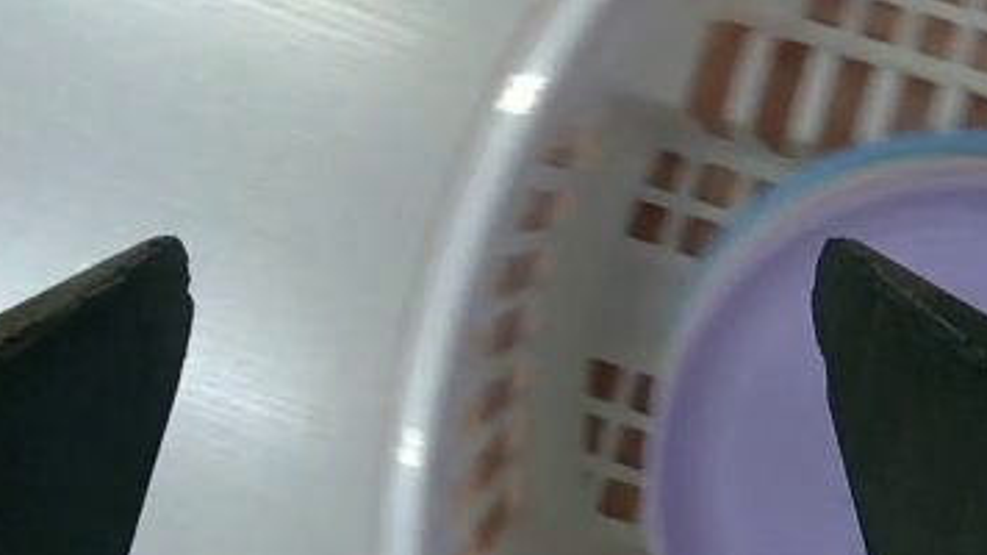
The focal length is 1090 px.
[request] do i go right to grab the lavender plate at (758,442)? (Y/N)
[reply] Y
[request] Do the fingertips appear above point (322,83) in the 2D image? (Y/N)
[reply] N
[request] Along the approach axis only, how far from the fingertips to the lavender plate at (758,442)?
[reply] 0.071m
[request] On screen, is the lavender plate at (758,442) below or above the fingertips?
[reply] below
